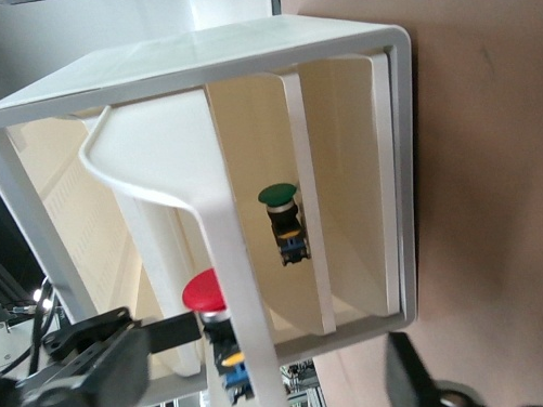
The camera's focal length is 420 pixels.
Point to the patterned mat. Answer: I can't tell, because I don't see any patterned mat.
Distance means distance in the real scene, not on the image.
So how far is pixel (527, 231) from pixel (87, 145)? Reply in plain English. Answer: Just about 0.236 meters.
Where in the image can you see the green-capped button? Answer: (280, 198)
What is the distance between the camera and pixel (365, 79)? Reply in plain English. Answer: Roughly 0.327 meters from the viewpoint.
